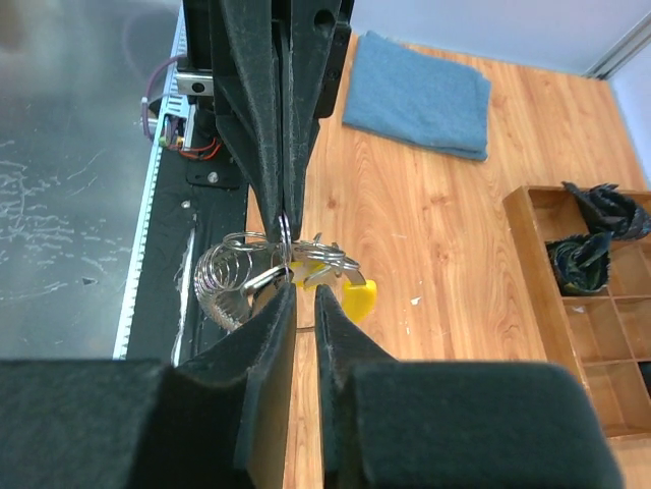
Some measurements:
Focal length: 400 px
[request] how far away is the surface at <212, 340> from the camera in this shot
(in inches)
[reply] About 17.8 inches
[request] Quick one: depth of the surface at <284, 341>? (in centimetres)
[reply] About 10.5 centimetres
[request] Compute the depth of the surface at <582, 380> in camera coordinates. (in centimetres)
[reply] About 47.9 centimetres
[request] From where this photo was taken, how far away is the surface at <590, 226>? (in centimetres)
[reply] About 56.9 centimetres
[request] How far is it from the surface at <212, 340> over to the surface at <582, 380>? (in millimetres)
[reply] About 449 millimetres
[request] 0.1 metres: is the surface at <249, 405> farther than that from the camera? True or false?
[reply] False
